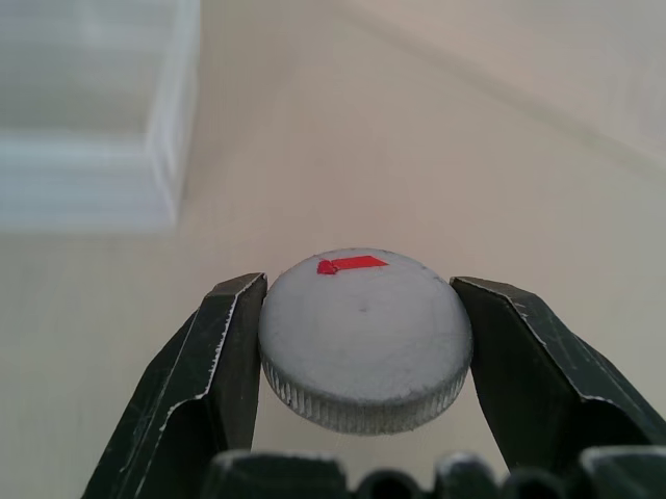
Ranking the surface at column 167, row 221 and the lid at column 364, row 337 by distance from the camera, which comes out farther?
the surface at column 167, row 221

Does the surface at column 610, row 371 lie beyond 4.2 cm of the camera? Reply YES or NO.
YES

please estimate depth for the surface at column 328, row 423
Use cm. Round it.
~7 cm

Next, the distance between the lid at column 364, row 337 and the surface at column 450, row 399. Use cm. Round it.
~2 cm

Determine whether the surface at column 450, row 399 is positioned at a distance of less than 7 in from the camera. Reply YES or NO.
YES

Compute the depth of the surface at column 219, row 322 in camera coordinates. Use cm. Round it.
~7 cm

